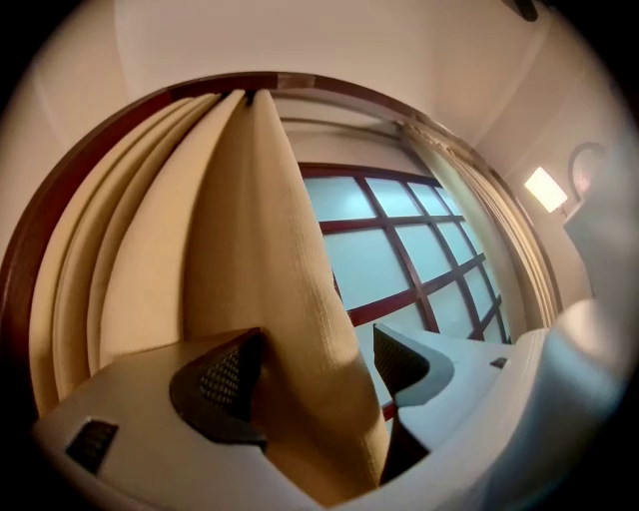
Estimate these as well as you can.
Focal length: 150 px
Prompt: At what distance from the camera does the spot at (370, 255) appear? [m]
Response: The camera is 0.428 metres from the spot at (370, 255).

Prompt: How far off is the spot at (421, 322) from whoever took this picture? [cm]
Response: Approximately 36.1 centimetres.

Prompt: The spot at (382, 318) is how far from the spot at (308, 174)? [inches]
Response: 21.2 inches

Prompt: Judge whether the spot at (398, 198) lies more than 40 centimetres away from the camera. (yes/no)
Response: Yes.

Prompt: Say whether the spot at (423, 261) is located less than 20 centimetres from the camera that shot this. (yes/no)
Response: No.

